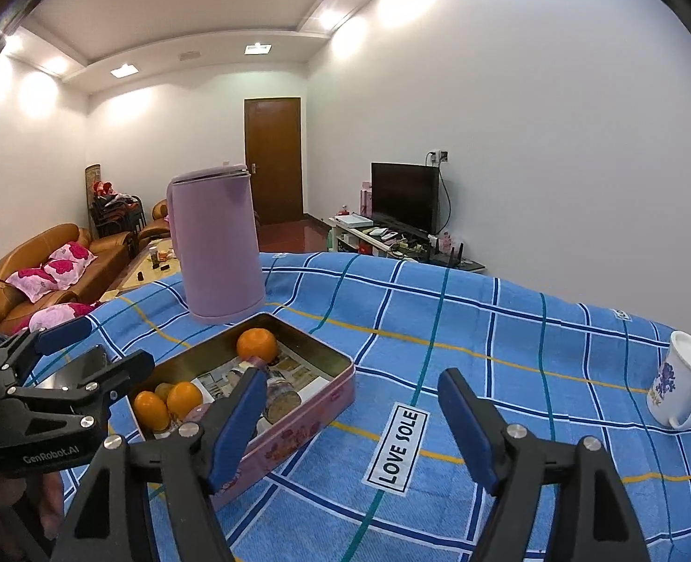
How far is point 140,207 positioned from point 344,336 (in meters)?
4.125

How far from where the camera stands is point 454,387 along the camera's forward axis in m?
0.102

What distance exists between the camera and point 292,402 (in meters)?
0.238

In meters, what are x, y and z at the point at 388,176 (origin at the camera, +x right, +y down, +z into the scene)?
(0.320, -0.791, 2.049)

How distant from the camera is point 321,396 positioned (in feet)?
0.738

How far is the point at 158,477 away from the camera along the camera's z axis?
59 mm

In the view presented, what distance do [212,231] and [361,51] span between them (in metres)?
2.934

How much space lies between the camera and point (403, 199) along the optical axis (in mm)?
1950

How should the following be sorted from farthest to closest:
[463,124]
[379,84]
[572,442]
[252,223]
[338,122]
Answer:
1. [338,122]
2. [379,84]
3. [463,124]
4. [252,223]
5. [572,442]

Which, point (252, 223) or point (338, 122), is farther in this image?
point (338, 122)

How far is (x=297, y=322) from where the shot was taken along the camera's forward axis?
40.2 cm

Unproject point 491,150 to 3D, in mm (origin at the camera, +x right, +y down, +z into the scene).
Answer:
(805, -735, 1326)

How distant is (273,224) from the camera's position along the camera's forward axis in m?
4.317

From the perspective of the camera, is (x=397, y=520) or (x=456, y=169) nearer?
(x=397, y=520)

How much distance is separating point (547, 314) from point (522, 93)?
54.50 inches

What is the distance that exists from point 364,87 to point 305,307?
8.904ft

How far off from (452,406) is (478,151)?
1703mm

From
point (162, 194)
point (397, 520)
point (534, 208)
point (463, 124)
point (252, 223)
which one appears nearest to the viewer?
point (397, 520)

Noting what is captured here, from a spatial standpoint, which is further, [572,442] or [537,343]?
[537,343]

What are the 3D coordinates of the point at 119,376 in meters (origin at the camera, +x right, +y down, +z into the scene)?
(-0.119, 0.047, 0.108)

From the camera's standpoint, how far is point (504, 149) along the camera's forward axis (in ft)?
4.081

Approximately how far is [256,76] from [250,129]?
92.0 cm

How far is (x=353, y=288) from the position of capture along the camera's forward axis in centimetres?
42.9
